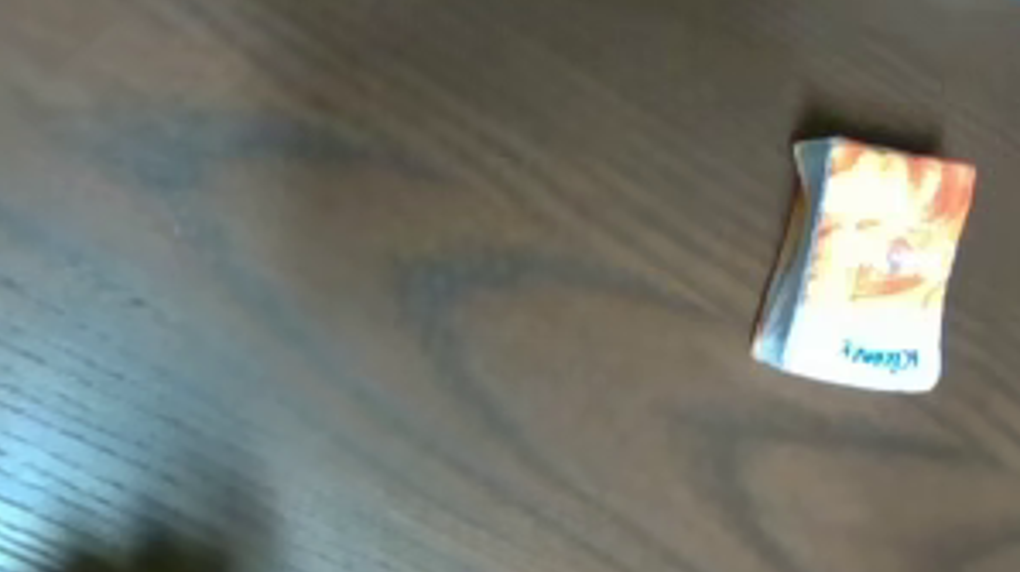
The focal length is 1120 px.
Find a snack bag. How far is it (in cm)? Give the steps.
Location: (884, 203)
Edge pixels: (842, 381), (888, 153)
Apparent span = sqrt((888 - 842)^2 + (381 - 153)^2) = 233 px
Actual span ≈ 7.1 cm
Distance from the camera = focal length * actual span / apparent span = 1120 * 7.1 / 233 = 34.1 cm
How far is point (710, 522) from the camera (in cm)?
37.0
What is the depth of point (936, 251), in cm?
34.0
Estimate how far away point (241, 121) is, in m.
0.34
